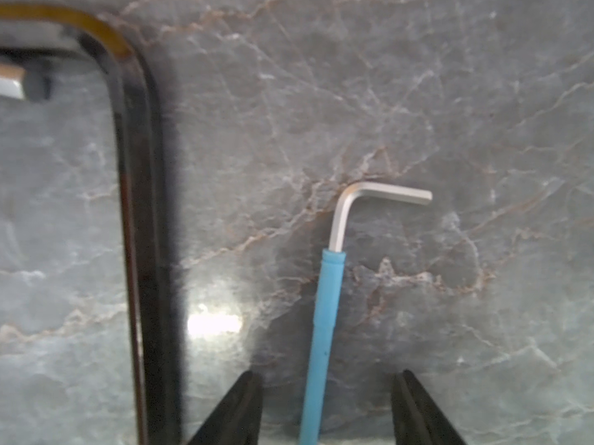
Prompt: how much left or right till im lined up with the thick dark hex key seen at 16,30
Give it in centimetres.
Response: left: 8

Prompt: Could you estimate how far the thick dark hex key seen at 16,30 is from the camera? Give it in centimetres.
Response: 7

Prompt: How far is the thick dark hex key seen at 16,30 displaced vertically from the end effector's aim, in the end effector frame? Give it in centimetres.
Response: up: 10

